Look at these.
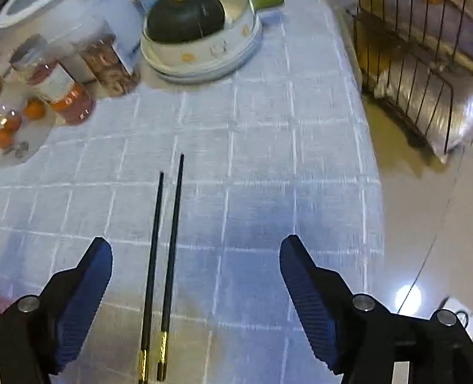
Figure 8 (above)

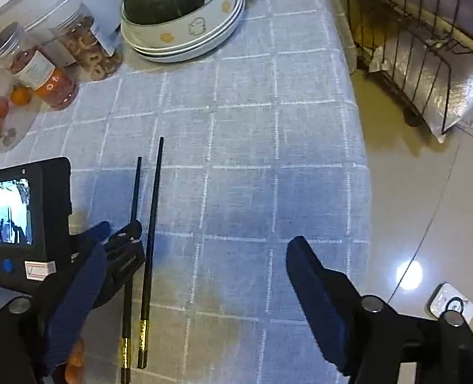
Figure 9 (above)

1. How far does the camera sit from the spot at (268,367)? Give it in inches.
roughly 9.3 in
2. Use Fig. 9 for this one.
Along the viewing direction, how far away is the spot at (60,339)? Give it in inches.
roughly 2.8 in
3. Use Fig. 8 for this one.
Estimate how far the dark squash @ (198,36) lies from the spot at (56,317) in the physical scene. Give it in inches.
roughly 13.4 in
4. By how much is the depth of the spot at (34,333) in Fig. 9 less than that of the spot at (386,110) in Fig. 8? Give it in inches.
21.1 in
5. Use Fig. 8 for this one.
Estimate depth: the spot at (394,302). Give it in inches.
roughly 18.2 in
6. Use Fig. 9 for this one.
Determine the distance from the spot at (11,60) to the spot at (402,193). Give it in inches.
roughly 25.5 in
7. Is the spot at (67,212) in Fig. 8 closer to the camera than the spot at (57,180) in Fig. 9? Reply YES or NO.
NO
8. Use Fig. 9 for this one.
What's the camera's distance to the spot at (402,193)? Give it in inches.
roughly 19.9 in
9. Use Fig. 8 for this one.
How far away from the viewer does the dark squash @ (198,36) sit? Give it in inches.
roughly 12.9 in
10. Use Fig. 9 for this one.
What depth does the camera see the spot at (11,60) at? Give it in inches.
roughly 11.2 in
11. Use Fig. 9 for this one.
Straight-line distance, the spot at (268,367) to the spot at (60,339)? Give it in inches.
roughly 8.4 in
